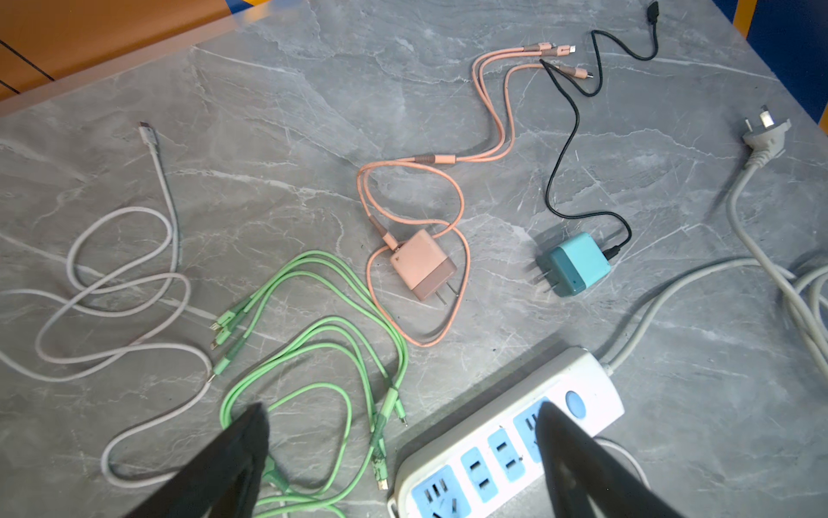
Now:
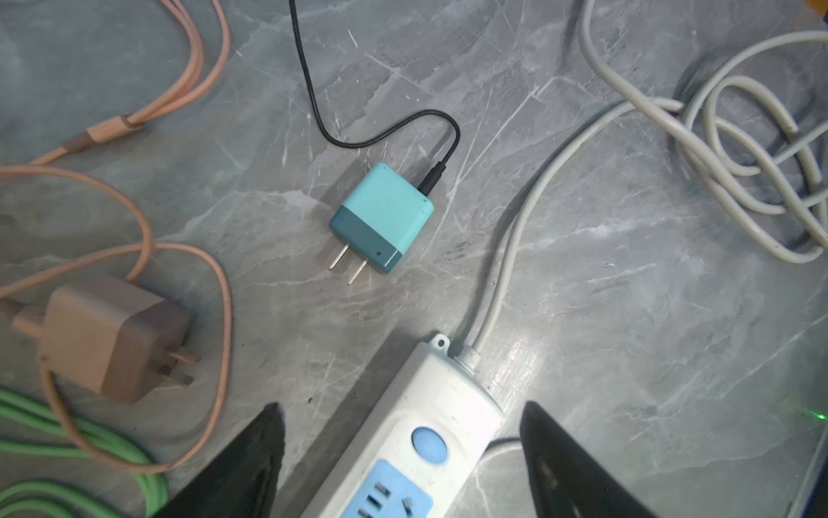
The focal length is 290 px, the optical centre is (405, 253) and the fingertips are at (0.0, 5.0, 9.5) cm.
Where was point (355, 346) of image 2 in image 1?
[528, 331]
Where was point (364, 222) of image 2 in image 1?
[570, 261]
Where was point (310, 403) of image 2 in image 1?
[493, 351]
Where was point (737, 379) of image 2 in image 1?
[796, 492]
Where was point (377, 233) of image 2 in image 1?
[576, 270]
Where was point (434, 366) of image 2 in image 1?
[591, 360]
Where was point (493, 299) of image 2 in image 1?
[626, 344]
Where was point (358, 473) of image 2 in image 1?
[530, 398]
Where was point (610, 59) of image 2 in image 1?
[744, 226]
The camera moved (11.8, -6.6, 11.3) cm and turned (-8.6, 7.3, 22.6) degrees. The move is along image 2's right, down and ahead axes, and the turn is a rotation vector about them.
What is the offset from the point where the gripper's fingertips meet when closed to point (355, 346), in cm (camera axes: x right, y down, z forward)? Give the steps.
Same point in image 1: (528, 331)
Lens distortion: small
With the camera's turn undone = (528, 331) rotated by (8.6, -7.3, -22.6) degrees = (496, 242)
Parallax in x = 496 - 355 = 141 px
Pixels from centre = 496 - 405 = 91 px
Depth = (focal length · move right - pixels from centre · move ahead) / parallax = (290 · 11.8 - 91 · 11.3) / 141 = (3422 - 1028.3) / 141 = 2393.7 / 141 = 17.0 cm
Right of the camera ≈ -3.0 cm
Down from the camera ≈ 5.1 cm
Offset = (right, down, depth) - fingertips = (-3.0, 5.1, 17.0) - (0.0, 5.0, 9.5) = (-3.0, 0.1, 7.5) cm
If I closed now, would that point be between the fingertips? no
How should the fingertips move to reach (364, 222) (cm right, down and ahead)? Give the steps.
Same point in image 1: (570, 261)
Lens distortion: small
With the camera's turn undone = (570, 261) rotated by (8.6, -7.3, -22.6) degrees = (511, 164)
Parallax in x = 511 - 364 = 147 px
Pixels from centre = 511 - 405 = 106 px
Depth = (focal length · move right - pixels from centre · move ahead) / parallax = (290 · 11.8 - 106 · 11.3) / 147 = (3422 - 1197.8) / 147 = 2224.2 / 147 = 15.1 cm
Right of the camera = (x - centre x) · depth / focal length = (364 - 405) · 15.1 / 290 = -2.1 cm
Down from the camera = (y - centre y) · depth / focal length = (222 - 253) · 15.1 / 290 = -1.6 cm
Offset = (right, down, depth) - fingertips = (-2.1, -1.6, 15.1) - (0.0, 5.0, 9.5) = (-2.1, -6.6, 5.6) cm
If I closed now, would that point be between the fingertips? no
